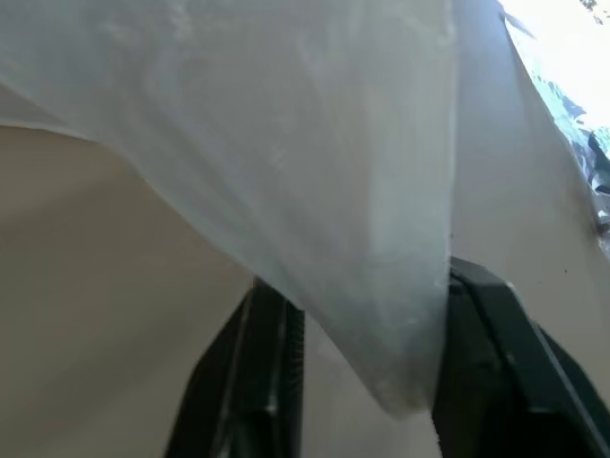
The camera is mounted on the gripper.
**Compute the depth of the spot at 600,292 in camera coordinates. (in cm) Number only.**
23.5

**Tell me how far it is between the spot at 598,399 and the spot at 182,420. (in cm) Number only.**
5.8

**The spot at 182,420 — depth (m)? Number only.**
0.061

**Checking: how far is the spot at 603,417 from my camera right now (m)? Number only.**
0.060

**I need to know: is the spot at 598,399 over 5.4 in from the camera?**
no

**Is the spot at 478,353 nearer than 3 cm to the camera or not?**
no

